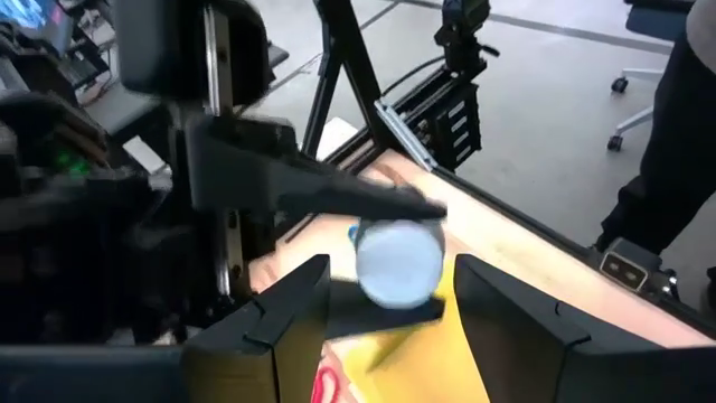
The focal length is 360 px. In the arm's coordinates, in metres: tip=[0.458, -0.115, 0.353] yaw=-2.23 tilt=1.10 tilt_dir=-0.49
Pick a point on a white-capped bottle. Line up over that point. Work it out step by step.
White-capped bottle: pixel (398, 261)
Where the gripper would land: (396, 271)
Offset right in the picture ≈ 0.002 m
Offset up in the picture ≈ 0.003 m
Picture right, in the arm's axes = (cos(yaw), sin(yaw)) = (cos(-2.23), sin(-2.23)) = (-0.612, -0.790)
Picture up, in the arm's axes = (-sin(yaw), cos(yaw)) = (0.790, -0.612)
Move = offset right * picture right + offset up * picture up = 0.002 * (-0.612, -0.790) + 0.003 * (0.790, -0.612) = (0.001, -0.003) m
Target = tip + move = (0.458, -0.115) + (0.001, -0.003) = (0.459, -0.118) m
Length of the move = sqrt(0.001^2 + (-0.003)^2) = 0.003 m
Lined up already (within 0.02 m)? 0.003 < 0.02, so yes
